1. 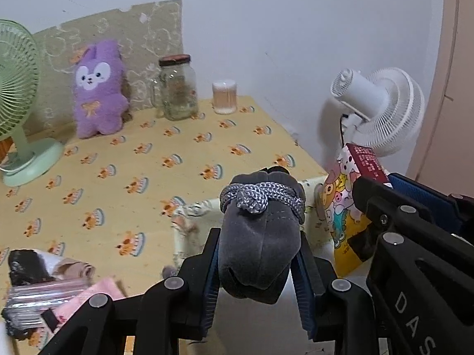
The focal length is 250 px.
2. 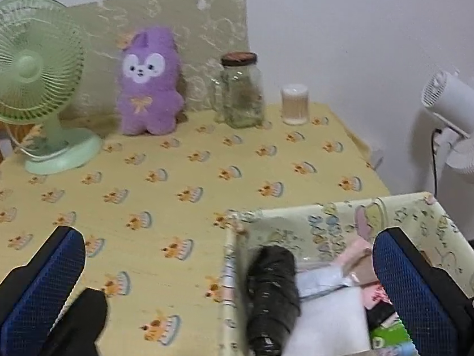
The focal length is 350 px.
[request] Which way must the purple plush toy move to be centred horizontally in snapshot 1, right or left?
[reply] Right.
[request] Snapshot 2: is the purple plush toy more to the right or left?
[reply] Left.
